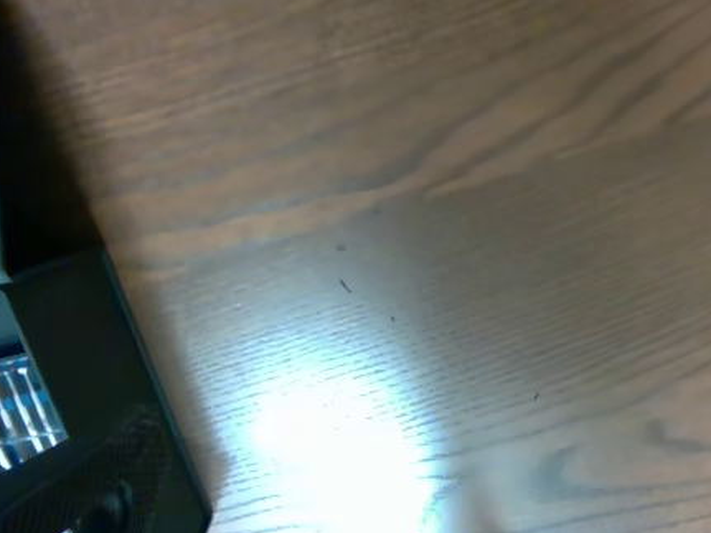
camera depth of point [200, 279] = 318 mm.
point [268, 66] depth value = 293 mm.
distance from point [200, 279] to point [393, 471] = 168 mm.
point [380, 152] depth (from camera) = 300 mm.
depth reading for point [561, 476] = 341 mm.
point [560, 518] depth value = 347 mm.
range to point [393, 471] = 341 mm.
